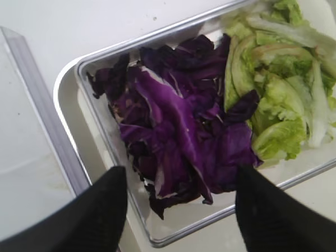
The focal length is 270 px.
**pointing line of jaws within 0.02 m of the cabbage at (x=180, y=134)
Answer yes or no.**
Yes

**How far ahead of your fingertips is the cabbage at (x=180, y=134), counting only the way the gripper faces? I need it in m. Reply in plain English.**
Only counting the approach direction, the cabbage at (x=180, y=134) is forward of the fingertip plane by 0.075 m.

